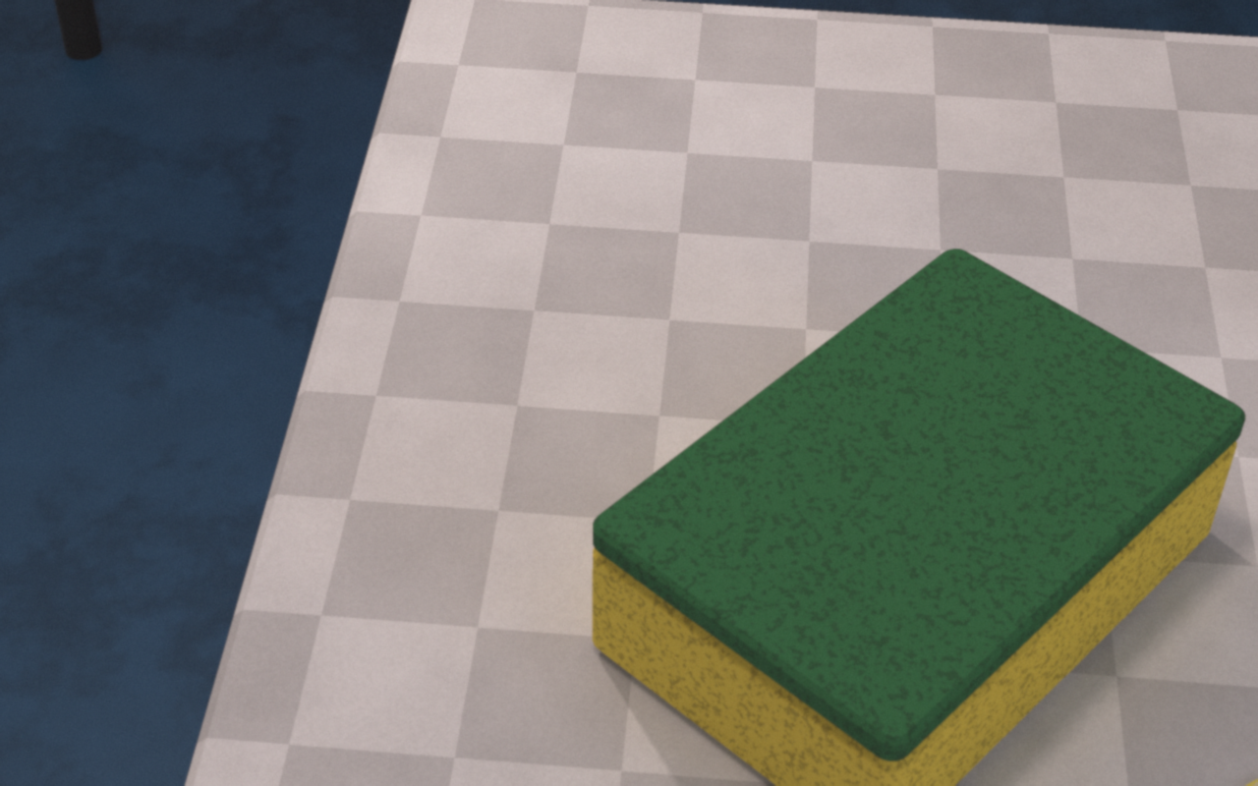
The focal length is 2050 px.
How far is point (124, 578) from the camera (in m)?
1.192
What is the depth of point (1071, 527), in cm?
34.4
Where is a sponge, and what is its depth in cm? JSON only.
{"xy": [910, 533], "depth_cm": 34.3}
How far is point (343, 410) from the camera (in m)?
0.408
